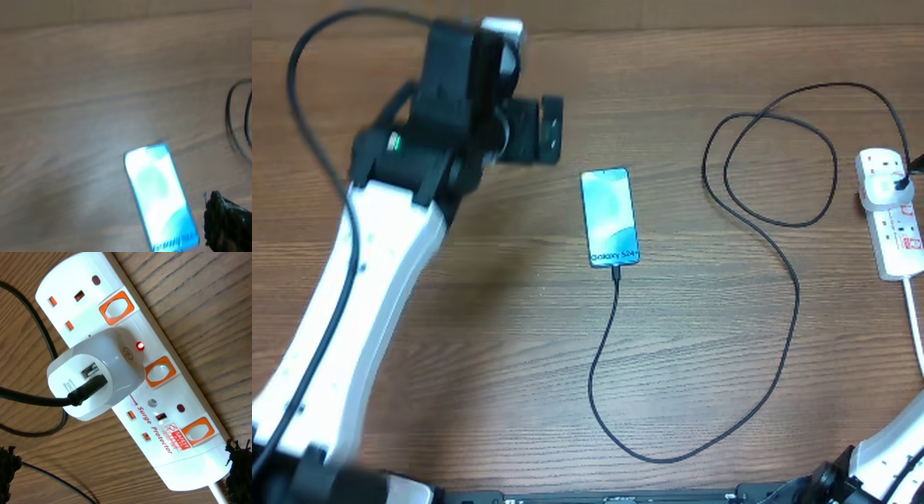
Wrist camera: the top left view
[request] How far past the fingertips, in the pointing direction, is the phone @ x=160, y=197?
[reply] 197 mm.
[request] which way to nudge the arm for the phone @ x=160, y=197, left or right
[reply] Right.
